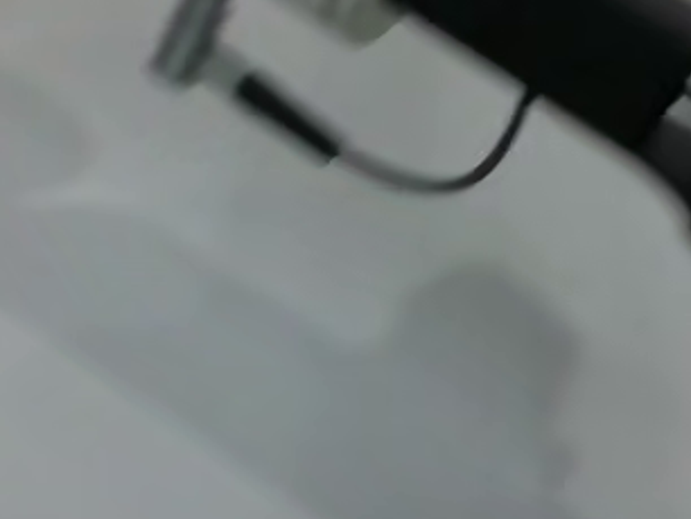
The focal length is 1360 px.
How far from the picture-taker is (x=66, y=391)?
0.376 meters

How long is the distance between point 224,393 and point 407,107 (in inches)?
6.66

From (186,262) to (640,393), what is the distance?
6.10 inches

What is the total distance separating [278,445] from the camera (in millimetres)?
385

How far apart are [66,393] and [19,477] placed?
1.21 inches

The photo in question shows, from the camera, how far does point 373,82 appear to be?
523mm

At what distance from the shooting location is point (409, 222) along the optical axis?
47.2cm

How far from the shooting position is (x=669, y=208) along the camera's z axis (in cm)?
52.8

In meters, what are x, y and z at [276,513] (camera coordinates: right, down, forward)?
(-0.019, 0.069, 0.369)

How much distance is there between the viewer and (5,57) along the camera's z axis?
0.463 metres

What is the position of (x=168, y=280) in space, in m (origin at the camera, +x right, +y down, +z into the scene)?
(-0.053, 0.007, 0.416)

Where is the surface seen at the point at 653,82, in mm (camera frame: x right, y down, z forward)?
(62, -36, 275)

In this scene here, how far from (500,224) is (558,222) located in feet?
0.086

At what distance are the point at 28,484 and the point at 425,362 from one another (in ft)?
0.433

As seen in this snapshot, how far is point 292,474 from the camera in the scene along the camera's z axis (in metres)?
0.379

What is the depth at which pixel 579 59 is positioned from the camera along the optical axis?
0.914 feet

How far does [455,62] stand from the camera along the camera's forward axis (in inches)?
21.69
